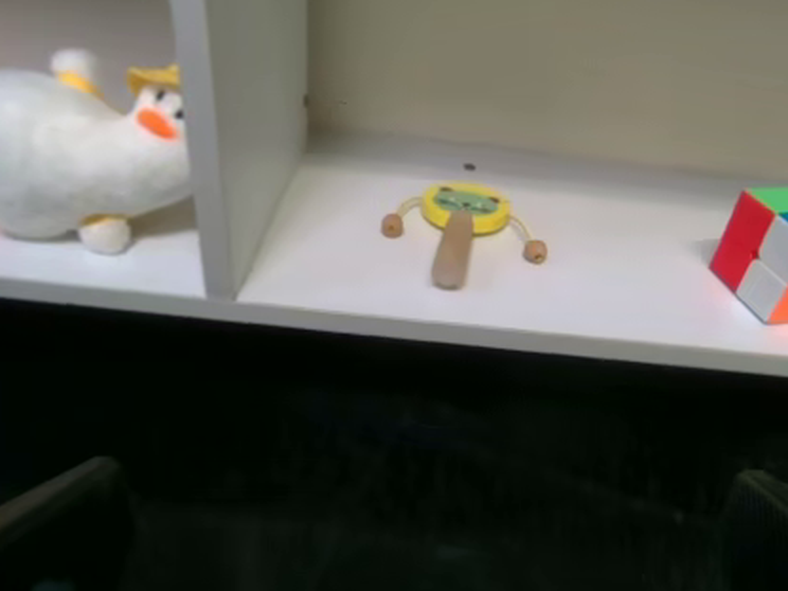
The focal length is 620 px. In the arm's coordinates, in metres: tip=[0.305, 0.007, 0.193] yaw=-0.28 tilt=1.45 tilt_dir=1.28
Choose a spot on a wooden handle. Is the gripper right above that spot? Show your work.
Wooden handle: pixel (449, 271)
Where the gripper would land: below the picture
Error right in the picture ≈ 0.013 m
Error up in the picture ≈ 0.183 m
Picture right, in the arm's axes = (cos(yaw), sin(yaw)) = (cos(-0.28), sin(-0.28)) = (0.961, -0.276)
Picture up, in the arm's axes = (-sin(yaw), cos(yaw)) = (0.276, 0.961)
Move = error right * picture right + error up * picture up = 0.013 * (0.961, -0.276) + 0.183 * (0.276, 0.961) = (0.063, 0.172) m
New position = tip + move = (0.305, 0.007) + (0.063, 0.172) = (0.368, 0.179) m
Length of the move = sqrt(0.063^2 + 0.172^2) = 0.183 m
Lined up (within 0.02 m)? 0.183 >= 0.02, so no
